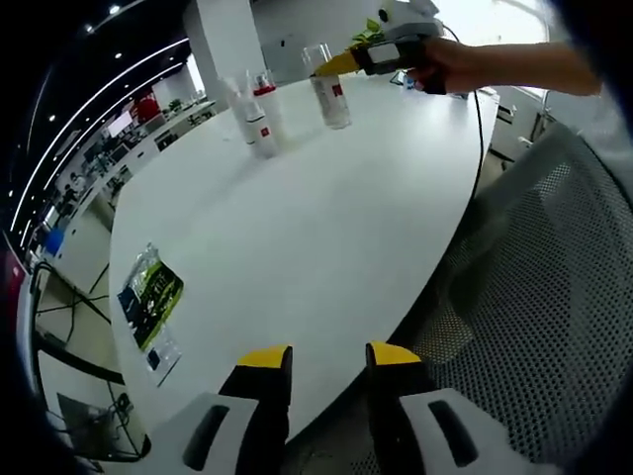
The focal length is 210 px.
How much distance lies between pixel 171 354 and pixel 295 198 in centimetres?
24.6

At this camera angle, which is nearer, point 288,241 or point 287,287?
point 287,287

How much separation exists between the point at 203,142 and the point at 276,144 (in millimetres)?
400

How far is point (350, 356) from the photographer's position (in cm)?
14.8

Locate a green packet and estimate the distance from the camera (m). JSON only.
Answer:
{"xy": [151, 292], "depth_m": 0.209}

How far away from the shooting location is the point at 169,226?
0.953ft

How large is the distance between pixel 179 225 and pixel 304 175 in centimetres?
22.3

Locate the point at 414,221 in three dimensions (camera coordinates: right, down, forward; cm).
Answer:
(9.8, -3.2, 21.6)

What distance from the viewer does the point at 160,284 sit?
0.21m

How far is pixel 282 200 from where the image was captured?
26.8 cm

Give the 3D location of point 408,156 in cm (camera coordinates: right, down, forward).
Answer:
(13.3, -15.0, 29.4)

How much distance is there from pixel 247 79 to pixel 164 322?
396 mm

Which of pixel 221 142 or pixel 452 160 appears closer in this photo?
pixel 452 160

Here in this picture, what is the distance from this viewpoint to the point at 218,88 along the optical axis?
1.76 m

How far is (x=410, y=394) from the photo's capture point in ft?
0.19

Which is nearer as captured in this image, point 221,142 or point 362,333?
point 362,333

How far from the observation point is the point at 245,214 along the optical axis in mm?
265

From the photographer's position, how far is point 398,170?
10.83 inches
